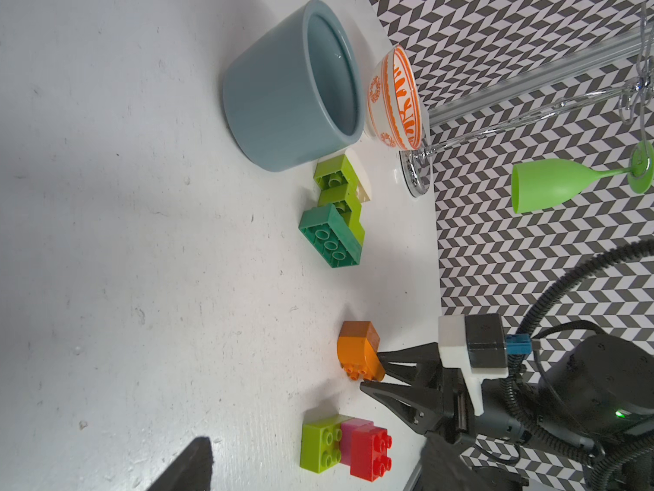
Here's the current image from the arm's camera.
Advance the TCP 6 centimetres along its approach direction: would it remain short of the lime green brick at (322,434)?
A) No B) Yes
B
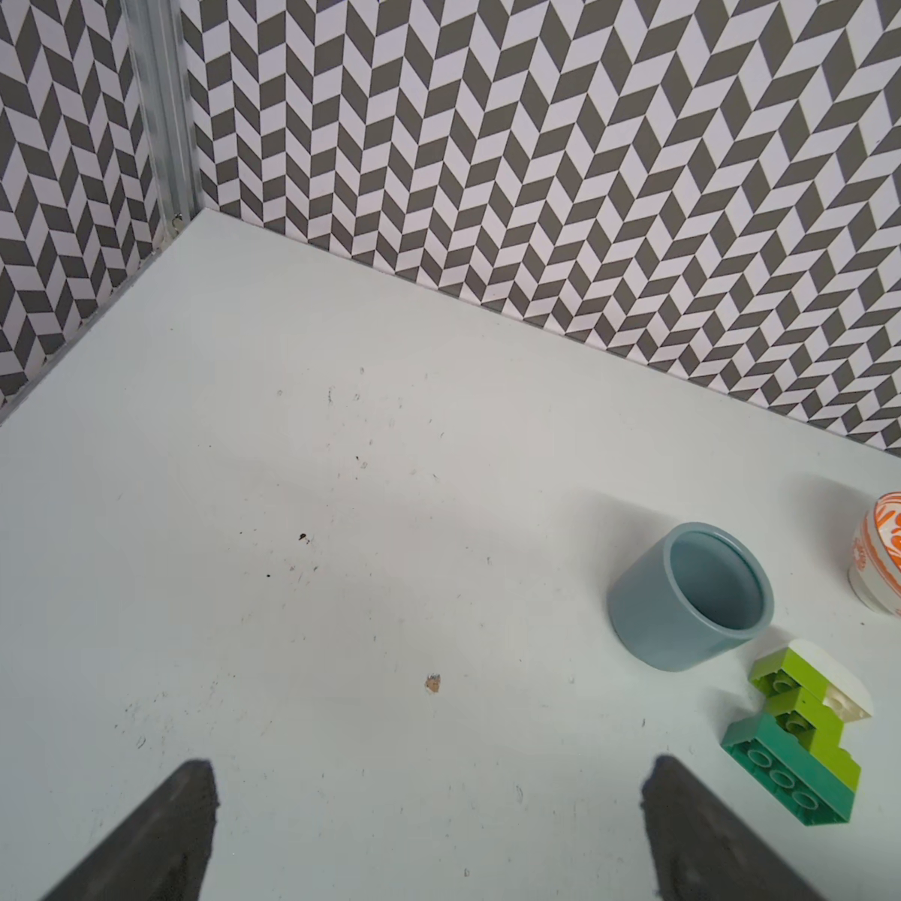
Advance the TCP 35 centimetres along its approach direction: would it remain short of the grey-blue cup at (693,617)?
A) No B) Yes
A
